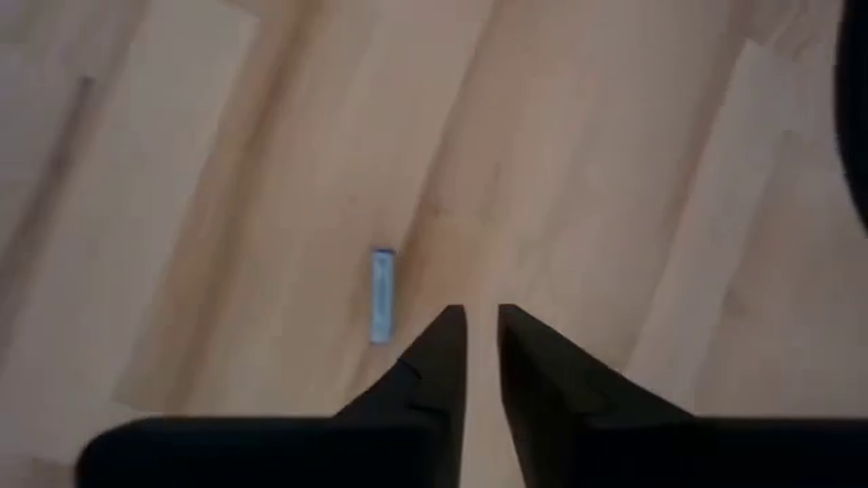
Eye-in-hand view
Projected onto the approach axis, the distance from the fingertips to the silvery-blue battery comes to 8.5 centimeters.
The lateral offset of the silvery-blue battery from the gripper fingertips is 3.5 centimeters to the left.
